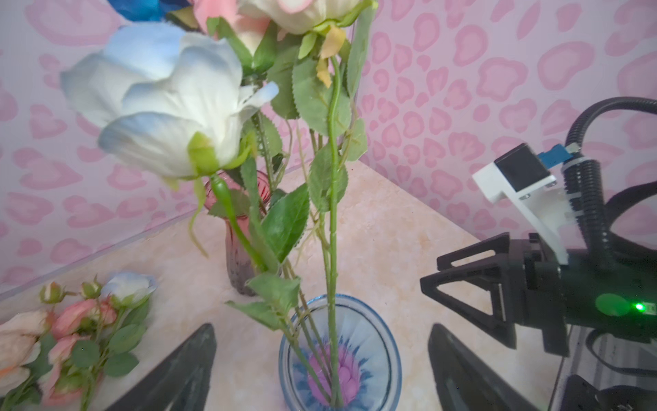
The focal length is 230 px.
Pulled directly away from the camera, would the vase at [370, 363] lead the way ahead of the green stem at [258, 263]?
yes

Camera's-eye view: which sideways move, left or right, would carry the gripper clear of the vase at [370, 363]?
left

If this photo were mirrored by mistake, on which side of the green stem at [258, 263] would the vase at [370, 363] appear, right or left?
left

